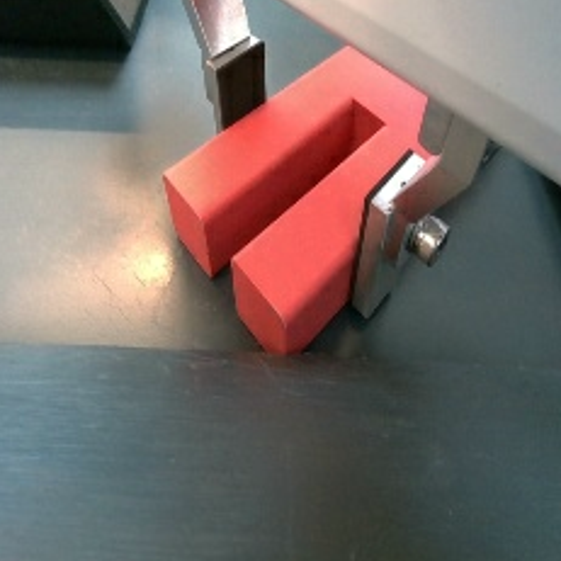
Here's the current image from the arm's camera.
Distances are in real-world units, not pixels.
If I drew a straight line from the spot at x=421, y=353 to the spot at x=469, y=285, how long would it be? About 32 mm
Which one's further back, the spot at x=450, y=506 or the spot at x=95, y=234? The spot at x=95, y=234
Distance of the spot at x=469, y=285 from the lens? About 143 mm
Relative to the camera, is the spot at x=421, y=353 farther off than the spot at x=35, y=428? Reply YES or NO. YES
Give me the range from the camera to the spot at x=248, y=426. About 78 mm
Distance of the spot at x=406, y=171 from the lens? About 111 mm
